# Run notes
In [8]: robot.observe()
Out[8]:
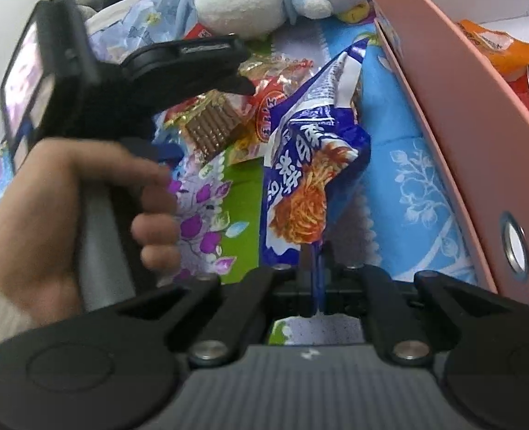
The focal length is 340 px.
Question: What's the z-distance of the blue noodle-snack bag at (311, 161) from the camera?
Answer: 14.7 cm

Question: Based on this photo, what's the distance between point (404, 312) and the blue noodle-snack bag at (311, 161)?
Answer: 9.0 cm

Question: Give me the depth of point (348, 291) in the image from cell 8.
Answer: 9.4 cm

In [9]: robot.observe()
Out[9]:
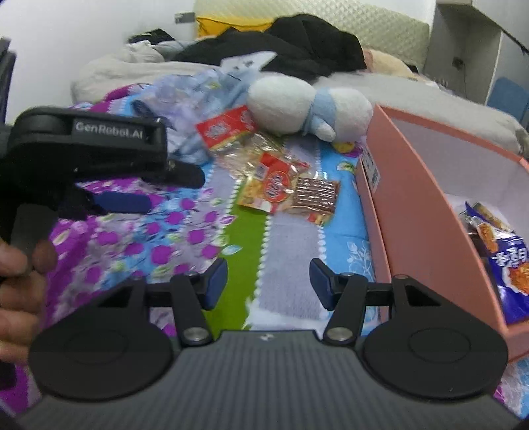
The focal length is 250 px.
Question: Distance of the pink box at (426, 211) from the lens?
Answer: 14.9 cm

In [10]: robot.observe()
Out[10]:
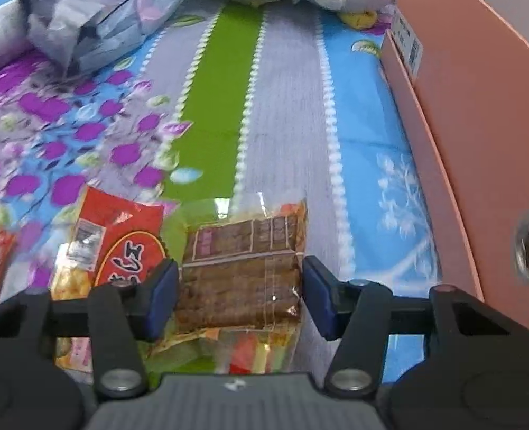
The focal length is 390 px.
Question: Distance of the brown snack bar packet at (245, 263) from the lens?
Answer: 14.1 cm

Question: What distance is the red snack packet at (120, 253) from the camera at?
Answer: 15.7 cm

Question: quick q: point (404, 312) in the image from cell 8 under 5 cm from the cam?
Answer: nope

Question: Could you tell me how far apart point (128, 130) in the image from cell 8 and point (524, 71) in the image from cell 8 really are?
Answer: 29.3 cm

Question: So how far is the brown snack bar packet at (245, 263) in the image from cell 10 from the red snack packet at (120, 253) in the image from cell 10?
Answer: 5.6 cm

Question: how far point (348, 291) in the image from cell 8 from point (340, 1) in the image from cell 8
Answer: 32.8 cm

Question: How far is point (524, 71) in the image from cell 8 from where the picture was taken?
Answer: 19.1 cm

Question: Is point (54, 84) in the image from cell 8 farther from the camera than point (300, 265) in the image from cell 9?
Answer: nope

